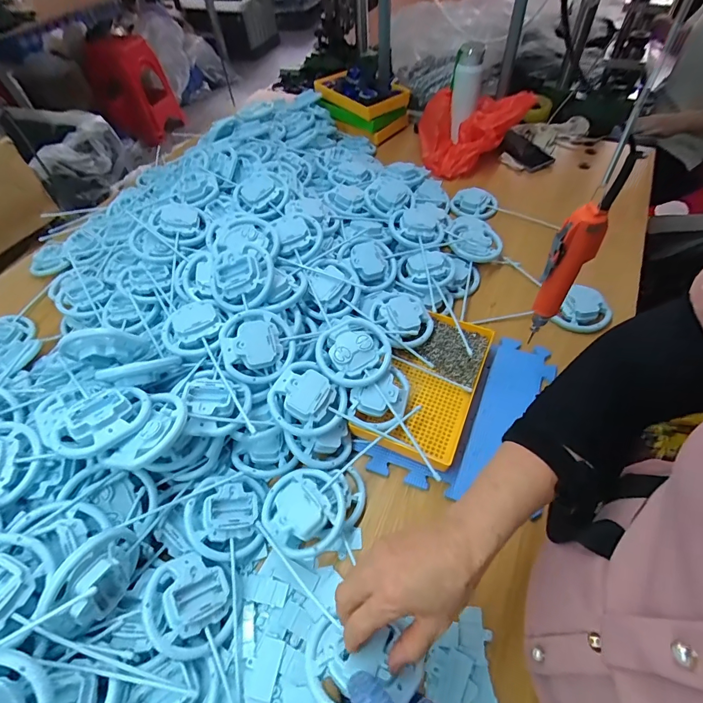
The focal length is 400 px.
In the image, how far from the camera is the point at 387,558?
12.88 inches

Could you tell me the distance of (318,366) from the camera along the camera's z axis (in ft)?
1.849

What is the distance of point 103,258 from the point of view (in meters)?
0.845

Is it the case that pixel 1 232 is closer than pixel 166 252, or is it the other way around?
pixel 166 252

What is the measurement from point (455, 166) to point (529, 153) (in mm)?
384

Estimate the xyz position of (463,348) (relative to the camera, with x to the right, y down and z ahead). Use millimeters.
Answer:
(181, -4, 640)

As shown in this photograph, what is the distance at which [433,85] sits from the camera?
55.59 inches

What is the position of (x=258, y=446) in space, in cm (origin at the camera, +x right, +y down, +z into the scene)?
(-12.8, 13.1, 54.8)

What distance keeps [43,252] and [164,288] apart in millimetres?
466

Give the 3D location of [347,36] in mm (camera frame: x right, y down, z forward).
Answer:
(-17, -1289, 1621)

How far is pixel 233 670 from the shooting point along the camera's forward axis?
42.5cm

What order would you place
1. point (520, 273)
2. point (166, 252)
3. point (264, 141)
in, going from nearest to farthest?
point (166, 252) → point (520, 273) → point (264, 141)

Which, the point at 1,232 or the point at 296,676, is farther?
the point at 1,232

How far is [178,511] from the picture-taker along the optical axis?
0.505m

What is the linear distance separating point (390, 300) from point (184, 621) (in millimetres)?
503

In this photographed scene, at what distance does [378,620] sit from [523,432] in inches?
8.02

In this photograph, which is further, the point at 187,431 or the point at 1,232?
the point at 1,232

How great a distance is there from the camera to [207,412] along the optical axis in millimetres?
499

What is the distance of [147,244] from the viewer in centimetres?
73.5

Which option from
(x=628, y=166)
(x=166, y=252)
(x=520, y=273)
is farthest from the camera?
(x=520, y=273)

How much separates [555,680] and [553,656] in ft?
0.053

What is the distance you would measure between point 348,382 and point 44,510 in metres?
0.378

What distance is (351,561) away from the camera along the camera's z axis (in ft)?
1.615
